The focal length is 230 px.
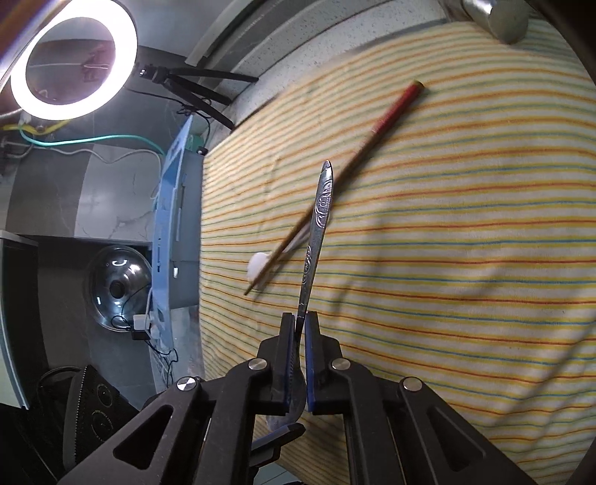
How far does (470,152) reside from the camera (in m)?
0.084

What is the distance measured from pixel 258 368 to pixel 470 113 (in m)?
0.162

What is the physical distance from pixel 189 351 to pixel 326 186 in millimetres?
467

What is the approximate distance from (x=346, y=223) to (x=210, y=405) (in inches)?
4.85

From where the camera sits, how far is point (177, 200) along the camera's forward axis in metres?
0.297

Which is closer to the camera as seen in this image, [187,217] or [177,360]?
[187,217]

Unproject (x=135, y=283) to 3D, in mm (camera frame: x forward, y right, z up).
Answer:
(654, -572, -84)

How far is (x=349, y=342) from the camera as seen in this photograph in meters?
0.134

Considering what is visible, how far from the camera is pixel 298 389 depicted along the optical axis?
13.3 centimetres

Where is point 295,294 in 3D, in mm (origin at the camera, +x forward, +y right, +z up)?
(174, -3, -27)

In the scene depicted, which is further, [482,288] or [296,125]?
[296,125]

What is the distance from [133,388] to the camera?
0.671 meters

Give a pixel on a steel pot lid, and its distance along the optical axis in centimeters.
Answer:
(115, 287), 58.0 centimeters

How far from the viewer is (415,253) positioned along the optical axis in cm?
10.9

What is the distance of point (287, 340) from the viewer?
3.80 inches

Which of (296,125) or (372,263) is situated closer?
(372,263)

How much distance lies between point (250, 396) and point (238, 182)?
0.232m

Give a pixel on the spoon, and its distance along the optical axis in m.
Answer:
(316, 223), 0.109 m

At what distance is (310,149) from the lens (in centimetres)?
16.8
